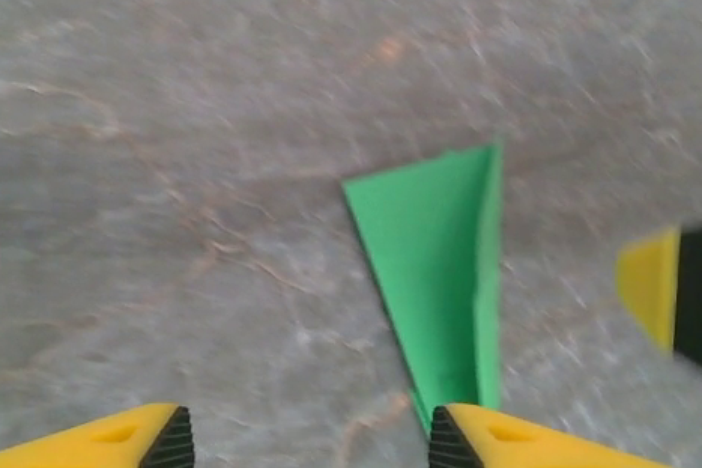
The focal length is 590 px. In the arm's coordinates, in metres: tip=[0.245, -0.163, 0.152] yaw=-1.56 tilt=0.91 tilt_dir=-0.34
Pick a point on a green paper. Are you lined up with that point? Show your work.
Green paper: pixel (426, 215)
Spot straight below the gripper: (160, 442)
Offset right in the picture ~ 0.117 m
Offset up in the picture ~ 0.104 m
Picture right, in the arm's axes = (cos(yaw), sin(yaw)) = (cos(-1.56), sin(-1.56)) = (0.011, -1.000)
Picture up, in the arm's axes = (-sin(yaw), cos(yaw)) = (1.000, 0.011)
Move = offset right * picture right + offset up * picture up = 0.117 * (0.011, -1.000) + 0.104 * (1.000, 0.011) = (0.105, -0.116) m
Goal = tip + move = (0.245, -0.163) + (0.105, -0.116) = (0.350, -0.279) m
Length of the move = sqrt(0.105**2 + (-0.116)**2) = 0.156 m
Lined up (within 0.02 m)? 0.156 >= 0.02, so no
